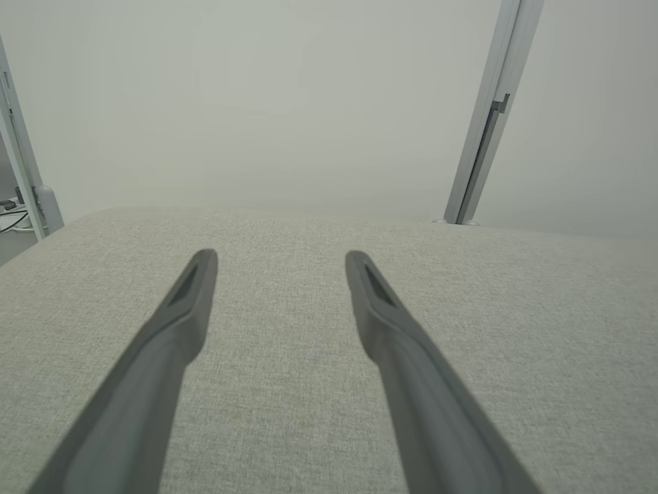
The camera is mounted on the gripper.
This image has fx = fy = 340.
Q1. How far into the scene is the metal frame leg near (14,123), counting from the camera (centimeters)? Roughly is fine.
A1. 69 cm

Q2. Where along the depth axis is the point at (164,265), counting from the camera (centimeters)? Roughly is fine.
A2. 32 cm

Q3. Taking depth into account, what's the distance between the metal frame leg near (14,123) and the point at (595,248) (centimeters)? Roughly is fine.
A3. 112 cm

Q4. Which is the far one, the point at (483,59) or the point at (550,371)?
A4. the point at (483,59)

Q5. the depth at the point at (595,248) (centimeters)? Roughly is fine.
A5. 41 cm

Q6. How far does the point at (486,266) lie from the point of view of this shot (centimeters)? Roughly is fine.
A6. 36 cm

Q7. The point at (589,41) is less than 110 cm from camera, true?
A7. yep

